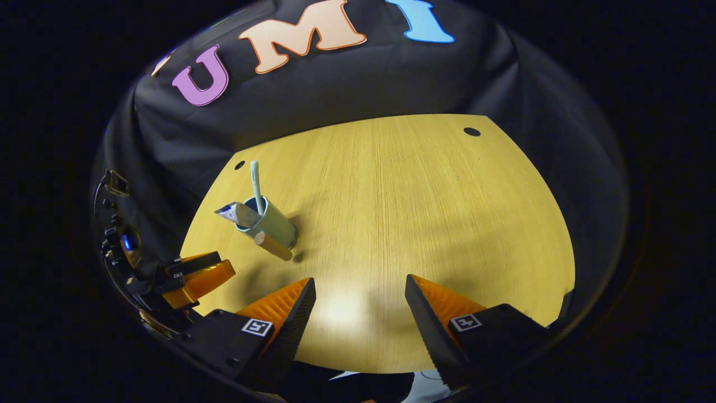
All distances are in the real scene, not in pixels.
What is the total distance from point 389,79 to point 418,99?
12.8 centimetres

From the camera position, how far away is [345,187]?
38.1 cm

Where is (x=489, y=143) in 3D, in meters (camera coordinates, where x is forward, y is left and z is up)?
(0.369, -0.362, 0.196)

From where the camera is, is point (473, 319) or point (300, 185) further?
point (300, 185)

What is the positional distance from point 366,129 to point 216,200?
57.4 cm

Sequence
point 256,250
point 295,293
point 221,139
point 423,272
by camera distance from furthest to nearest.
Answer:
point 221,139
point 256,250
point 423,272
point 295,293

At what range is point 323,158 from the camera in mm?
468

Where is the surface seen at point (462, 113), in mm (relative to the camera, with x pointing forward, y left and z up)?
(489, -379, 381)

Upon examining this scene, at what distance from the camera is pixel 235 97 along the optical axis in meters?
0.394

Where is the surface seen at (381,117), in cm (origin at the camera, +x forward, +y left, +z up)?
(54.3, -8.2, 34.3)

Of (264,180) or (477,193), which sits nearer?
(477,193)

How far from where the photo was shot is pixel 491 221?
253mm

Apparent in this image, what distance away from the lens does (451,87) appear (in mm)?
404

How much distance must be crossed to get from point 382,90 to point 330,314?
2.121 feet

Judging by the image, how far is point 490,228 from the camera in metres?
0.248

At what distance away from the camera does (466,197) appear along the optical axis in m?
0.297

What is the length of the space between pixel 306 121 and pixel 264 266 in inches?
20.71

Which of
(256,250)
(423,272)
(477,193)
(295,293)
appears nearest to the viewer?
(295,293)

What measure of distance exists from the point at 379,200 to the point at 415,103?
425 millimetres

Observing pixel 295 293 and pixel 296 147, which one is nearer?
pixel 295 293

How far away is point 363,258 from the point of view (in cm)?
27.8

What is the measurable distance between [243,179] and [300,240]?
1.232ft

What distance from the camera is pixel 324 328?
0.214m
